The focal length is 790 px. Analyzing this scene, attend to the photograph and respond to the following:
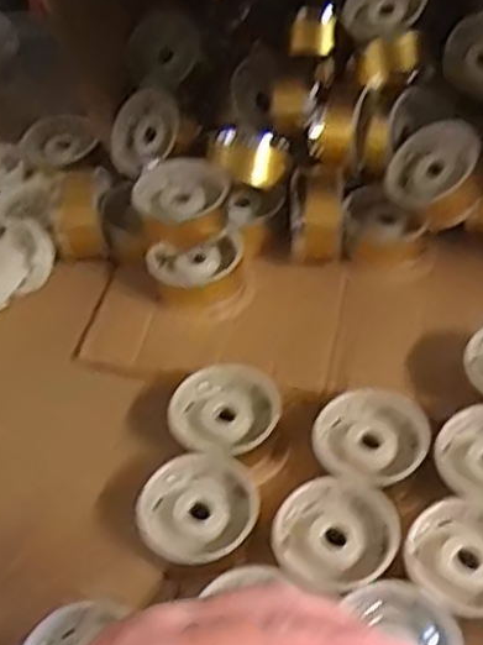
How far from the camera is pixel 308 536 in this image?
1.433ft

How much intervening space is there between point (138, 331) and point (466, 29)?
13.76 inches

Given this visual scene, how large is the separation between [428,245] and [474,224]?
38 mm

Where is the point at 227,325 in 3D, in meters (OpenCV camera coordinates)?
(-0.010, 0.003, 0.572)

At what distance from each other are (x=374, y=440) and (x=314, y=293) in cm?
14.4

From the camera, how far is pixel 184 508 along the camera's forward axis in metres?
0.448

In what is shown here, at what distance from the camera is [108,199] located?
2.061 feet

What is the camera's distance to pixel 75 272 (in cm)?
61.5

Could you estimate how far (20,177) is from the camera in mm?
709

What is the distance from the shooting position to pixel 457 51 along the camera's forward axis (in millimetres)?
632

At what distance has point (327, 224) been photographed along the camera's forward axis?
22.17 inches

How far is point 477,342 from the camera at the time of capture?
506 mm

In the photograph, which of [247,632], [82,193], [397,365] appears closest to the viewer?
[247,632]

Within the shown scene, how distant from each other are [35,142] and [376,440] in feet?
1.409

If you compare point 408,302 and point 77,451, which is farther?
point 408,302

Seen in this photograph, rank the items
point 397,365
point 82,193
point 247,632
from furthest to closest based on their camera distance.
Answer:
point 82,193, point 397,365, point 247,632

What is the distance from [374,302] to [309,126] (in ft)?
0.469

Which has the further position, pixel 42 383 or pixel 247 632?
pixel 42 383

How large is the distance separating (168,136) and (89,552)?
32.5 cm

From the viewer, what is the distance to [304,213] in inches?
22.08

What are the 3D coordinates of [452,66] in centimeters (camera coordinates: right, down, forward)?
(16.6, -20.1, 63.2)

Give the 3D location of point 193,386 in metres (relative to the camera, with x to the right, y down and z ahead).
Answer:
(-0.031, 0.041, 0.501)

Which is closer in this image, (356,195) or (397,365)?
(397,365)
